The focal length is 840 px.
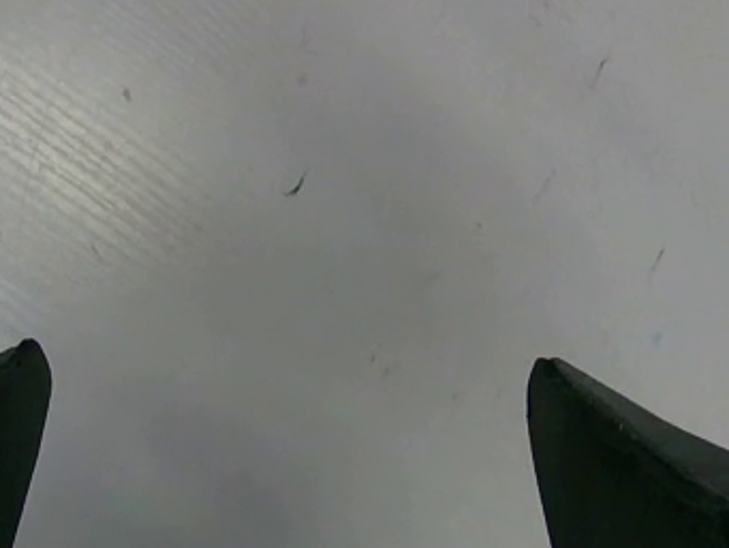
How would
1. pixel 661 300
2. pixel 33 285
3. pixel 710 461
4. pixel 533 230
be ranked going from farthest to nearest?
1. pixel 661 300
2. pixel 533 230
3. pixel 33 285
4. pixel 710 461

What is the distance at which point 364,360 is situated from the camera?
324 millimetres

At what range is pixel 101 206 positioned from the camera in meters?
0.29

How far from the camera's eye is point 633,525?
0.10 metres

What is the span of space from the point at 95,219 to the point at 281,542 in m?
0.14

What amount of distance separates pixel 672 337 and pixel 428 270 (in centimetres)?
12.1

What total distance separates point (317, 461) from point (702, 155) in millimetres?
218

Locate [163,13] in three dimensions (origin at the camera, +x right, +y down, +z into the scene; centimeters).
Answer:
(-7.2, -9.3, 29.6)

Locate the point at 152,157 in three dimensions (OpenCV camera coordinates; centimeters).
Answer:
(-7.6, -4.2, 29.5)

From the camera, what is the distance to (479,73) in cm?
34.0

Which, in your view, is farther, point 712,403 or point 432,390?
point 712,403

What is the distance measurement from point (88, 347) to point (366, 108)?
0.14 m

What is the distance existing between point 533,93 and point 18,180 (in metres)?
0.20

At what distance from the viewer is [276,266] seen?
1.021 feet

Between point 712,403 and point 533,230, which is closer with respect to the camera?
point 533,230

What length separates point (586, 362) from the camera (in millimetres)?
359

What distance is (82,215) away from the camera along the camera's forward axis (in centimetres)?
28.7

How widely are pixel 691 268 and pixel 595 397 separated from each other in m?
0.28

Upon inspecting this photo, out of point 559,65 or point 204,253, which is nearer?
point 204,253

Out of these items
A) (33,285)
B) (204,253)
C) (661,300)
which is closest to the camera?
(33,285)

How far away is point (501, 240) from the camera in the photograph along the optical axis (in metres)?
0.34

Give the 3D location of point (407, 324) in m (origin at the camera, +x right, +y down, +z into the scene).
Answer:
(0.016, 0.020, 0.330)

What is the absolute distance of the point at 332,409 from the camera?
0.32 m
